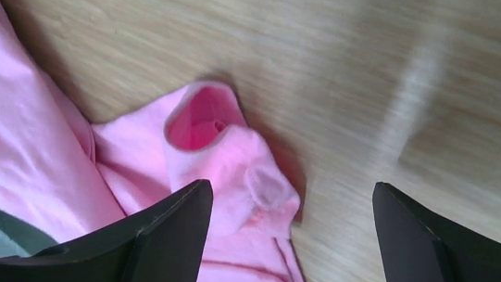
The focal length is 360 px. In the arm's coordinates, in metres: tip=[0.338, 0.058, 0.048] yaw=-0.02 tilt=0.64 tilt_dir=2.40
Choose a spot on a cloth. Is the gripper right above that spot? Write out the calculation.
Cloth: pixel (74, 176)
Going straight down, the gripper lands at: (326, 152)
Error right in the image ~ -0.177 m
Error up in the image ~ -0.052 m
Image right, in the arm's axes = (cos(yaw), sin(yaw)) = (cos(-0.02), sin(-0.02)) = (1.000, -0.020)
Image up, in the arm's axes = (-sin(yaw), cos(yaw)) = (0.020, 1.000)
Move = error right * image right + error up * image up = -0.177 * (1.000, -0.020) + (-0.052) * (0.020, 1.000) = (-0.178, -0.048) m
Goal = tip + move = (0.338, 0.058) + (-0.178, -0.048) = (0.160, 0.010) m
Distance to move = sqrt((-0.178)**2 + (-0.048)**2) = 0.184 m
Lined up (within 0.02 m)? 0.184 >= 0.02, so no
